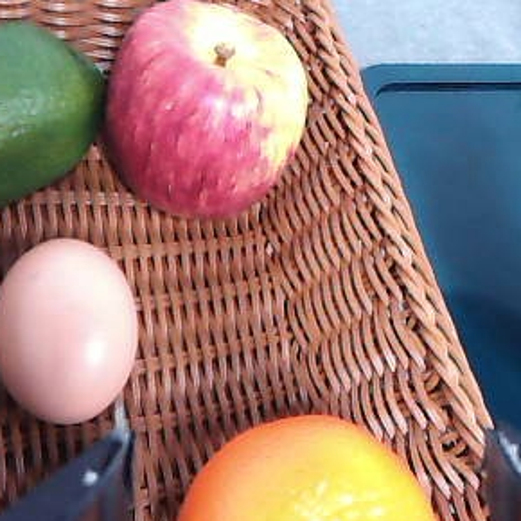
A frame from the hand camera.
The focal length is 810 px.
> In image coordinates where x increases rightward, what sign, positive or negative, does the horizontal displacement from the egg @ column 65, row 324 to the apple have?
Positive.
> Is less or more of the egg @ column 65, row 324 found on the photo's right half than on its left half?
Less.
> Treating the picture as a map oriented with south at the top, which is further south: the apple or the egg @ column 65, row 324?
The apple.
